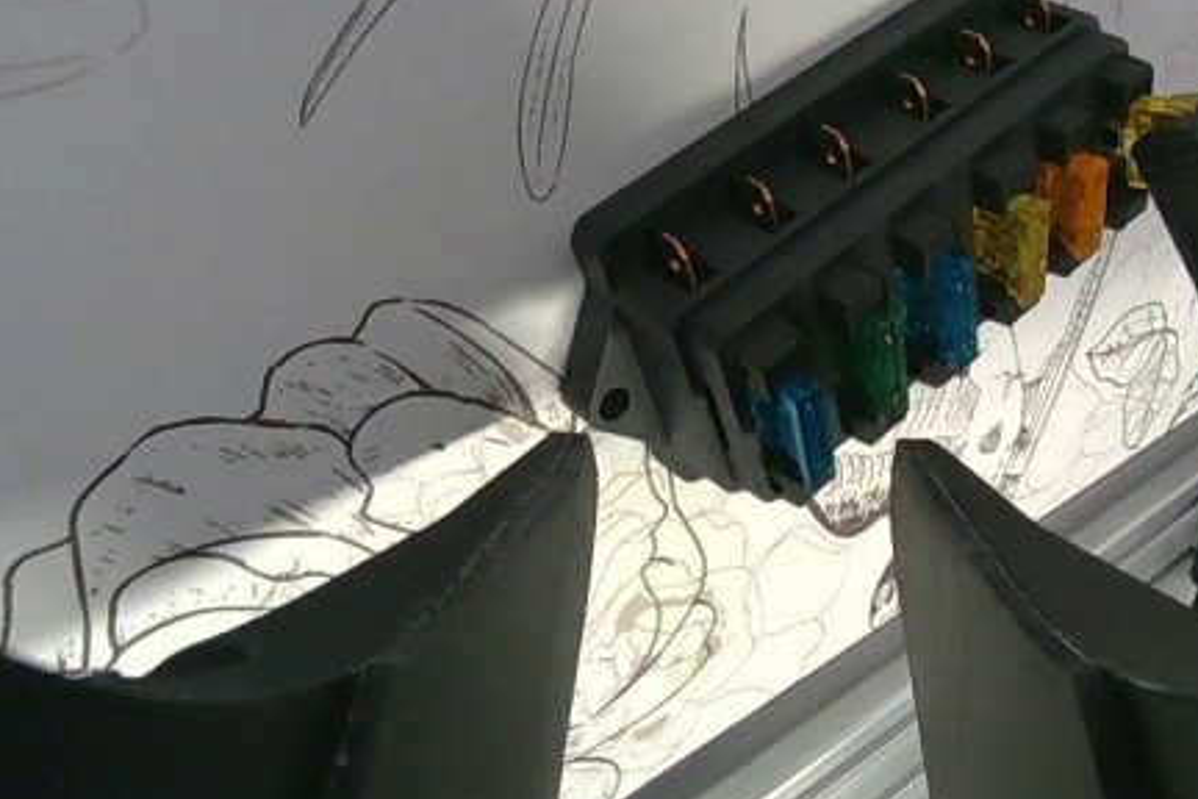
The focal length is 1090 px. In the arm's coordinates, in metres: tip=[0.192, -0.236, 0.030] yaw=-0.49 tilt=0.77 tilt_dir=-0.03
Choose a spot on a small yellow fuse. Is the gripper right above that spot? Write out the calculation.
Small yellow fuse: pixel (1008, 239)
Going straight down, the gripper lands at: (670, 428)
Offset right in the image ≈ 0.055 m
Offset up in the image ≈ 0.016 m
Image right, in the arm's axes = (cos(yaw), sin(yaw)) = (cos(-0.49), sin(-0.49)) = (0.882, -0.471)
Image up, in the arm's axes = (-sin(yaw), cos(yaw)) = (0.471, 0.882)
Move = offset right × image right + offset up × image up = 0.055 × (0.882, -0.471) + 0.016 × (0.471, 0.882) = (0.056, -0.012) m
Goal = tip + move = (0.192, -0.236) + (0.056, -0.012) = (0.248, -0.248) m
Distance to move = √(0.056² + (-0.012)²) = 0.057 m
Lined up (within 0.02 m)? 0.057 ≥ 0.02, so no
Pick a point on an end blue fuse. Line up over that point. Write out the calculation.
End blue fuse: pixel (797, 420)
Going straight down, the gripper lands at: (670, 428)
Offset right in the image ≈ 0.009 m
Offset up in the image ≈ 0.006 m
Image right, in the arm's axes = (cos(yaw), sin(yaw)) = (cos(-0.49), sin(-0.49)) = (0.882, -0.471)
Image up, in the arm's axes = (-sin(yaw), cos(yaw)) = (0.471, 0.882)
Move = offset right × image right + offset up × image up = 0.009 × (0.882, -0.471) + 0.006 × (0.471, 0.882) = (0.011, 0.001) m
Goal = tip + move = (0.192, -0.236) + (0.011, 0.001) = (0.203, -0.235) m
Distance to move = √(0.011² + 0.001²) = 0.011 m
Lined up before the move (within 0.02 m)? 0.011 < 0.02, so yes
